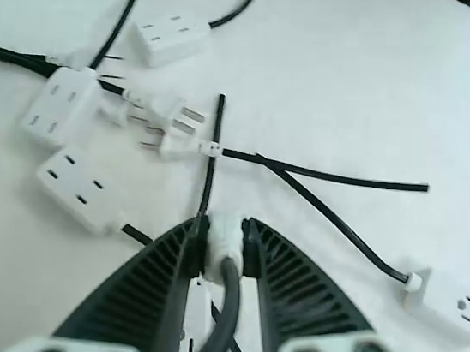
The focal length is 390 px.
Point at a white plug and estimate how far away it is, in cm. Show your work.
Pixel: (443, 302)
Opposite edges: (438, 330), (465, 286)
Span in the image = sqrt((465 - 438)^2 + (330 - 286)^2) = 52 px
Real span: about 3.1 cm
Depth = focal length * real span / span in the image = 390 * 3.1 / 52 = 23.2 cm
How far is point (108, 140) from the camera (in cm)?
25.3
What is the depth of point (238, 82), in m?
0.294
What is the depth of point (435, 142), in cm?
30.6
